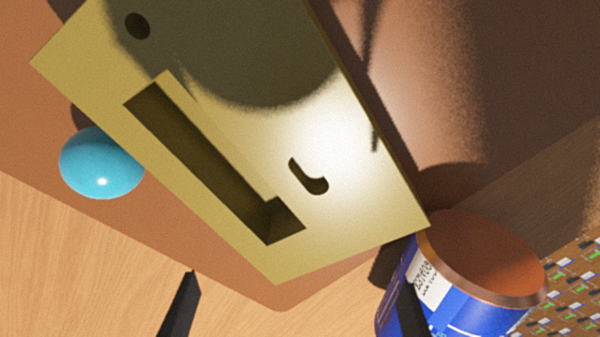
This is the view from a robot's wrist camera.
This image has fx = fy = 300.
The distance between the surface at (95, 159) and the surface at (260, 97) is 9.5cm.
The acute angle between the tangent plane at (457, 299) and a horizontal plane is 36 degrees.
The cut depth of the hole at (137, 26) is 1.3cm.
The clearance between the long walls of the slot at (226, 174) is 3.0cm.
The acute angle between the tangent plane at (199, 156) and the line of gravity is 0 degrees.
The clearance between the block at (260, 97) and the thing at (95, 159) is 0.8cm.
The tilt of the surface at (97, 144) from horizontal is 64 degrees.
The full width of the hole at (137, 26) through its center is 1.0cm.
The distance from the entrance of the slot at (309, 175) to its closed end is 1.0cm.
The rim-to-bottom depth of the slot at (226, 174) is 2.8cm.
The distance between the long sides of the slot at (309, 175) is 1.3cm.
